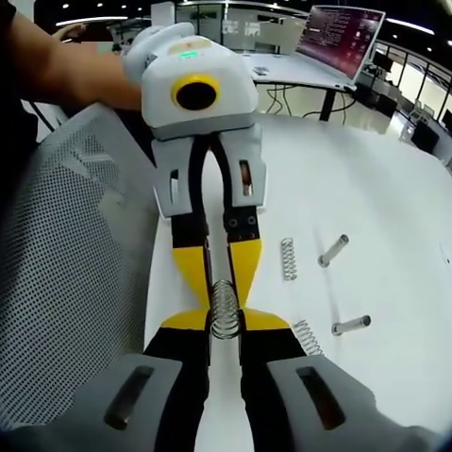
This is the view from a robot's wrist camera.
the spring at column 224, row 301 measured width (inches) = 0.7
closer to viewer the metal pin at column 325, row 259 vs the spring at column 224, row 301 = spring
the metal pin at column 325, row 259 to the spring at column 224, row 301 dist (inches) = 6.3
